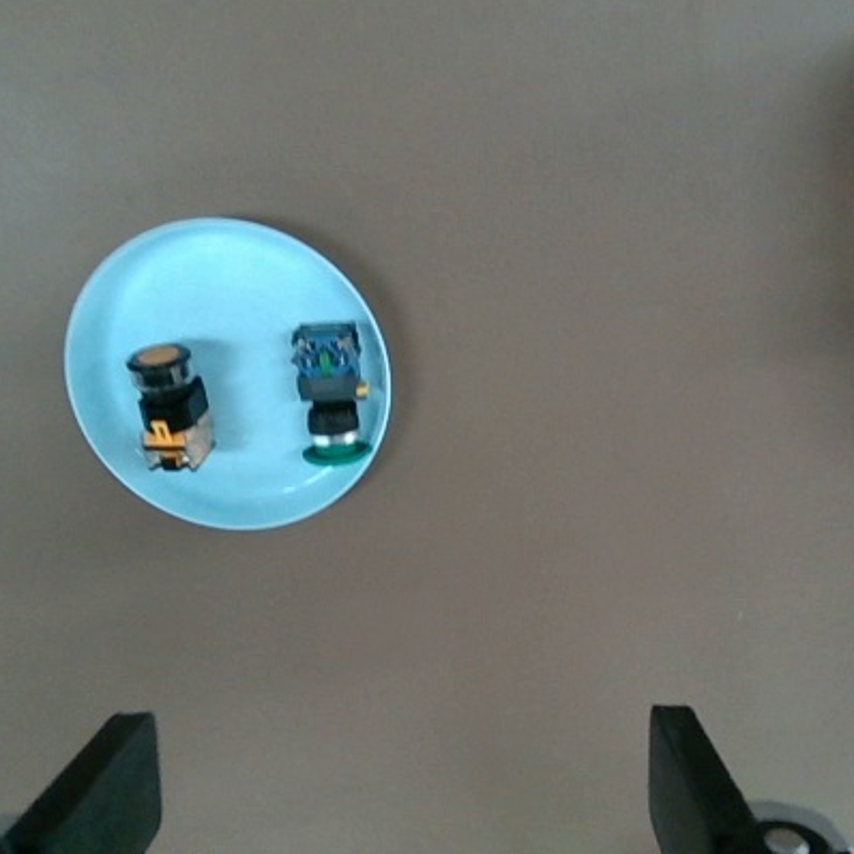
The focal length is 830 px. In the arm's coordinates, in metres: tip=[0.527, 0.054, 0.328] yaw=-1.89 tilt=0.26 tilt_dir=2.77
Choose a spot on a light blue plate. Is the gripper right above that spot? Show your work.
Light blue plate: pixel (224, 288)
Spot straight below the gripper: (449, 317)
Gap right in the image: about -0.127 m
Gap up in the image: about 0.020 m
Image right, in the arm's axes = (cos(yaw), sin(yaw)) = (cos(-1.89), sin(-1.89)) = (-0.314, -0.949)
Image up, in the arm's axes = (-sin(yaw), cos(yaw)) = (0.949, -0.314)
Move = gap right * image right + gap up * image up = -0.127 * (-0.314, -0.949) + 0.020 * (0.949, -0.314) = (0.059, 0.114) m
New position = tip + move = (0.527, 0.054) + (0.059, 0.114) = (0.586, 0.168) m
Length of the move = sqrt(0.059^2 + 0.114^2) = 0.128 m
Lined up (within 0.02 m)? 0.128 >= 0.02, so no
